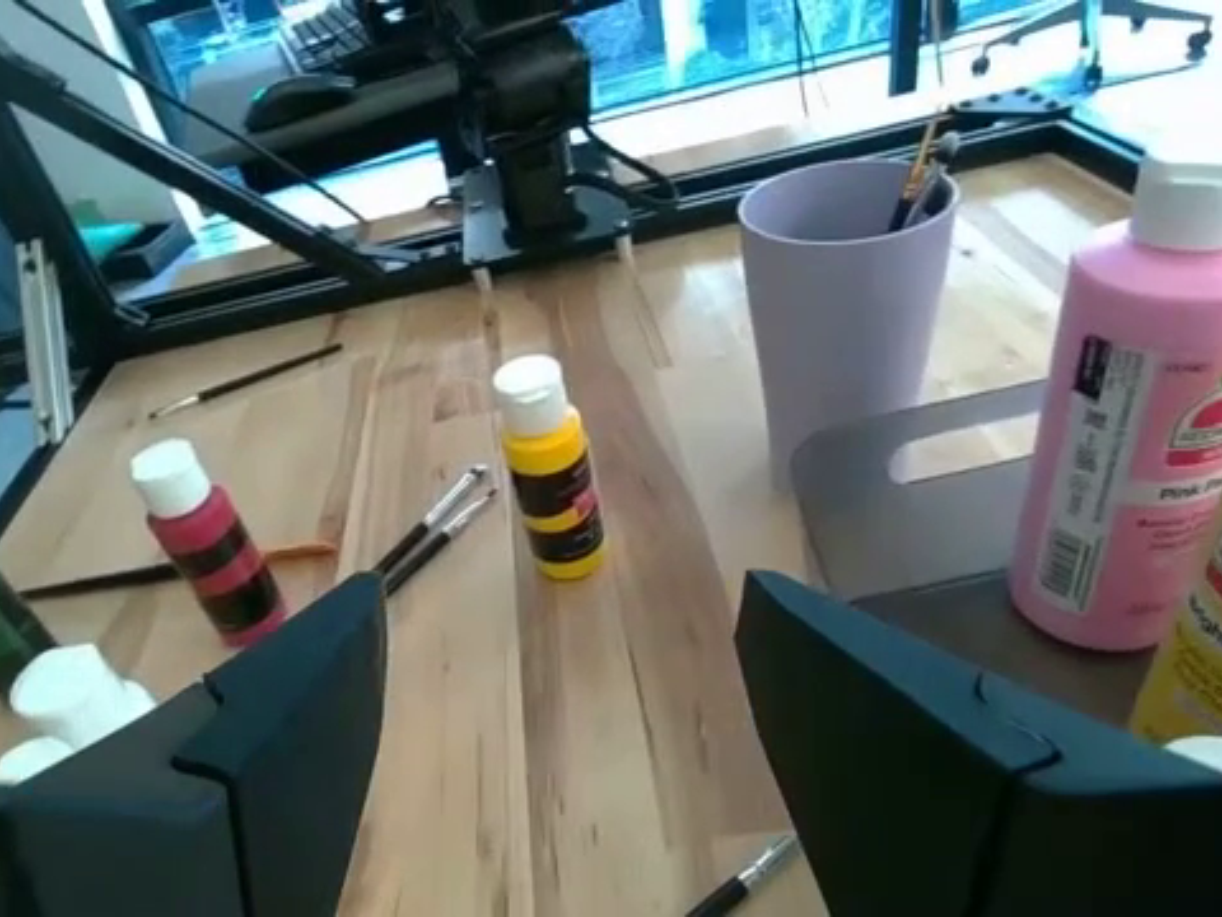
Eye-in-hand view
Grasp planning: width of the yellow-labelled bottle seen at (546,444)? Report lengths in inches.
Just about 1.2 inches.

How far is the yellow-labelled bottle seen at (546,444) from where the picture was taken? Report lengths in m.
About 0.319 meters.

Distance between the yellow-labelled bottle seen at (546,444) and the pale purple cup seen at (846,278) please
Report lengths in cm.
Around 12.1 centimeters, point to point.

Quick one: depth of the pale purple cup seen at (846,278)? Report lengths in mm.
Approximately 283 millimeters.

